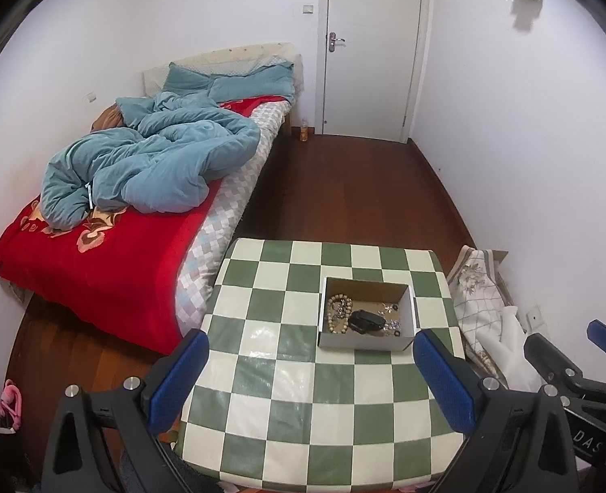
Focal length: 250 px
> What's the z-distance of the spot at pixel <335, 137> from the camera? Tell me briefly.
About 88.5 inches.
> Looking at this photo, what's the depth of the open cardboard box at pixel <366, 341>? Answer in a sentence.
I'd say 16.5 inches.
> Depth of the spot at pixel <301, 138> from the viewer? Answer in a sentence.
It's about 85.7 inches away.
> What depth would a depth sensor at the camera report for the bed at pixel <105, 262>? Answer in a sentence.
The camera is 21.0 inches from the bed at pixel <105, 262>.
> Could you estimate how far the spot at pixel <378, 70> is from the camera? Tell me briefly.
Maybe 68.5 inches.
